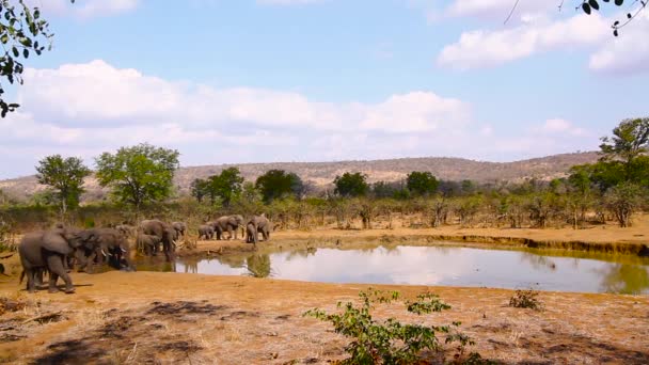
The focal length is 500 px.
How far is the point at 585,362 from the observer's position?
7.60m

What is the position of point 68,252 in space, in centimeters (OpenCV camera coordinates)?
(-701, 192, 1372)

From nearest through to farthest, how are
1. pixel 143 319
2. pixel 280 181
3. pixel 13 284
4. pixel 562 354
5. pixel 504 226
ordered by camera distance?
pixel 562 354
pixel 143 319
pixel 13 284
pixel 504 226
pixel 280 181

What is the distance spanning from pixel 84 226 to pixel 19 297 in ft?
72.8

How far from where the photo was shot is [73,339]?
9.24m

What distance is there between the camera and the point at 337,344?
863 centimetres

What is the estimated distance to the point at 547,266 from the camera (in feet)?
71.6

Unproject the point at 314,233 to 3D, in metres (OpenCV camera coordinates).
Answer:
(-0.78, 3.92, 38.66)

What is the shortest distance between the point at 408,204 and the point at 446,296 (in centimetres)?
3513

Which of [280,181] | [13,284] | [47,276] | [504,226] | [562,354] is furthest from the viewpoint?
[280,181]

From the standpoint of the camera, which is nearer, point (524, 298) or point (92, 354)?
point (92, 354)

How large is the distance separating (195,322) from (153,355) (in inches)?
84.2

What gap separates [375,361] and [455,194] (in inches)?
2264

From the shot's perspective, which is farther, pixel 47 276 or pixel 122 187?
pixel 122 187

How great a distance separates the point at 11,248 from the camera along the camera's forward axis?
77.4ft

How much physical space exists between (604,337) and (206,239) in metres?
28.9

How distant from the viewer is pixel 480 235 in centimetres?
3212

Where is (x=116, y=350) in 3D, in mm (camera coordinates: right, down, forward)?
(-3495, 2830, 8422)

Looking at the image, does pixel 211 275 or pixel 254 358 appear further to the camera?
pixel 211 275

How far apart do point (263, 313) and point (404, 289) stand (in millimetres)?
4618

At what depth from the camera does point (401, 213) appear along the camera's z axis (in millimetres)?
48438

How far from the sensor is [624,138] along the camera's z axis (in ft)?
153

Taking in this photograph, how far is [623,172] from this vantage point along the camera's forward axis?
151 ft
